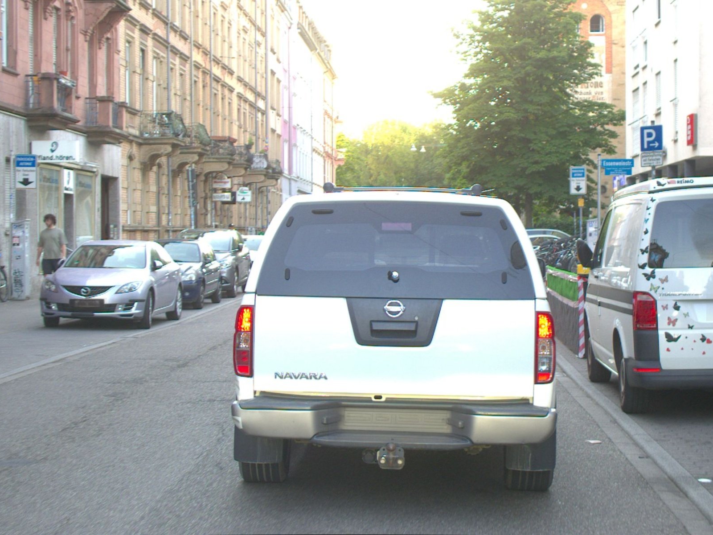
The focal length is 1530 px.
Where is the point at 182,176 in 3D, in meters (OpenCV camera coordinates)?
(-6.16, -3.19, 54.05)

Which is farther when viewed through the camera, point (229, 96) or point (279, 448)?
point (229, 96)

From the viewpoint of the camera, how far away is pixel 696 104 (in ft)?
139

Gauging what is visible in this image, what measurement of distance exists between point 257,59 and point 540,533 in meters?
70.5

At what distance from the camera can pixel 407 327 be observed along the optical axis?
25.8ft

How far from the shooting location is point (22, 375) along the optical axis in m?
16.3

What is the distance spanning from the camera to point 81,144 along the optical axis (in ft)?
116

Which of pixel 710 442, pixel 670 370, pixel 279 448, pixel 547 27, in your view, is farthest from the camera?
pixel 547 27

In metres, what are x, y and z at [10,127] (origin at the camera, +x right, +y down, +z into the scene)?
(-7.45, -3.00, 32.72)

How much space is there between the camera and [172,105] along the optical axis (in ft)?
173

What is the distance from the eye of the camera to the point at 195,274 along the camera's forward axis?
2818cm

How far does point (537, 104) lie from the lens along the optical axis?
6035cm

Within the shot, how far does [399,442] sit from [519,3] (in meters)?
54.2

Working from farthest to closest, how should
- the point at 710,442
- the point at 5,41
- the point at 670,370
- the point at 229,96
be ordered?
the point at 229,96 → the point at 5,41 → the point at 670,370 → the point at 710,442

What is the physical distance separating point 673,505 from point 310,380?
244 cm

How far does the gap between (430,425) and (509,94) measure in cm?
5393

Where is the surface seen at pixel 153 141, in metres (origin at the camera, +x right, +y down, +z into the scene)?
(-6.51, -3.99, 48.76)

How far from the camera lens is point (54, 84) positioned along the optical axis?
120ft

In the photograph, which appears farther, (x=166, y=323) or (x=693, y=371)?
(x=166, y=323)

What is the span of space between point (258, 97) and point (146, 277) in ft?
170

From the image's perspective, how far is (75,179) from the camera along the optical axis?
3842cm

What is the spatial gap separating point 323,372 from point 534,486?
5.12 ft

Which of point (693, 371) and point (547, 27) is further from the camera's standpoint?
point (547, 27)
